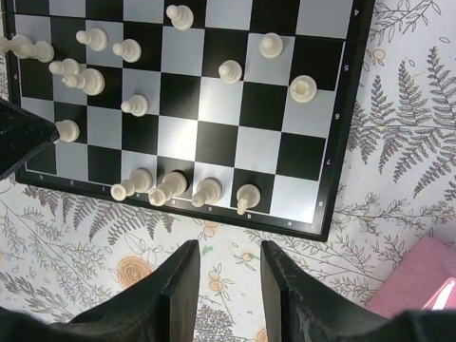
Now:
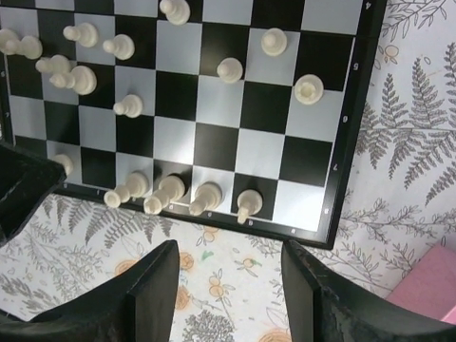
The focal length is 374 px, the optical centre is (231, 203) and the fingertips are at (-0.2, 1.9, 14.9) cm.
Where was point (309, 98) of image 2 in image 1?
[303, 96]
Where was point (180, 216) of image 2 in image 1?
[181, 210]
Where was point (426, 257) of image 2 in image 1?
[415, 249]
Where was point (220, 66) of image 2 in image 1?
[222, 66]
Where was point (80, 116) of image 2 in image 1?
[88, 116]
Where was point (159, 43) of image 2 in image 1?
[164, 47]
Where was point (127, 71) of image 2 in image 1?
[134, 74]
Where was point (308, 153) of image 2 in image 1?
[303, 149]
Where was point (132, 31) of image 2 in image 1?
[139, 36]
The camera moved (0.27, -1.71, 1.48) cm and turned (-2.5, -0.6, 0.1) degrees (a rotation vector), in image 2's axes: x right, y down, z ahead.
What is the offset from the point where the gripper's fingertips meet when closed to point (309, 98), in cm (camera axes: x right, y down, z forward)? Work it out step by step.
Match in image 1: (303, 96)
Lens distortion: small
Corrected for the turn = (303, 96) rotated by (2.5, 0.6, -0.1) degrees = (308, 78)
Shift in y = 78 - 98 = -20 px
Pixels from centre = 78 - 203 = -125 px
Depth = (focal length · move down - pixels from centre · move ahead) / shift = (374 · (-1.71) - (-125) · 1.48) / (-20) = (-639.54 - (-185)) / (-20) = -454.54 / (-20) = 22.7 cm
Right of the camera = (x - centre x) · depth / focal length = (309 - 231) · 22.7 / 374 = 4.7 cm
Down from the camera = (y - centre y) · depth / focal length = (98 - 203) · 22.7 / 374 = -6.4 cm
From the fingertips = (right, down, depth) - fingertips = (4.7, -6.4, 22.7) - (-0.2, 1.9, 14.9) = (4.9, -8.3, 7.8) cm
Between the fingers? no
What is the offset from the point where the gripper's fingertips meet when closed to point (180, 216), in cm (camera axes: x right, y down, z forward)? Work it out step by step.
Match in image 1: (181, 210)
Lens distortion: small
Corrected for the turn = (181, 210) rotated by (2.5, 0.6, -0.1) degrees = (185, 194)
Shift in y = 194 - 216 = -22 px
Pixels from centre = 194 - 203 = -9 px
Depth = (focal length · move down - pixels from centre · move ahead) / shift = (374 · (-1.71) - (-9) · 1.48) / (-22) = (-639.54 - (-13.32)) / (-22) = -626.22 / (-22) = 28.5 cm
Right of the camera = (x - centre x) · depth / focal length = (180 - 231) · 28.5 / 374 = -3.9 cm
Down from the camera = (y - centre y) · depth / focal length = (216 - 203) · 28.5 / 374 = 1.0 cm
From the fingertips = (right, down, depth) - fingertips = (-3.9, 1.0, 28.5) - (-0.2, 1.9, 14.9) = (-3.7, -0.9, 13.6) cm
Between the fingers? no
